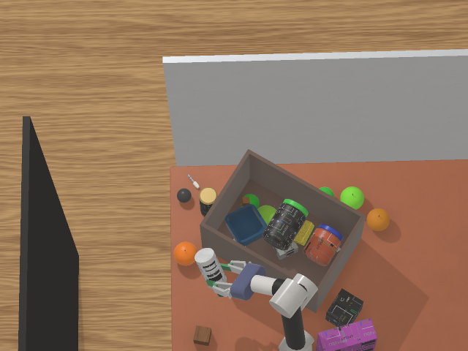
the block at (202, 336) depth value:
4.8 m
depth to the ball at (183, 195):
4.9 m
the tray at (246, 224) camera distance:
4.9 m
